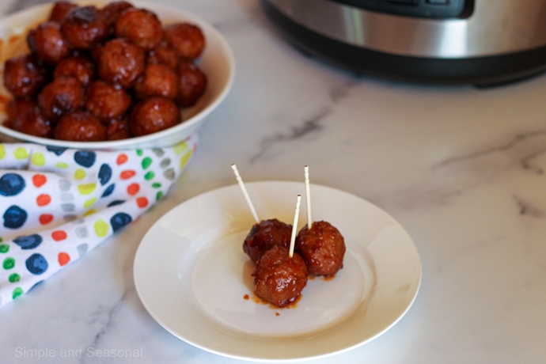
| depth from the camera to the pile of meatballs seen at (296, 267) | 58.6 centimetres. |
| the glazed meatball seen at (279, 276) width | 3.1 centimetres. |
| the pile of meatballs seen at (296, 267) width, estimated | 5.7 centimetres. |
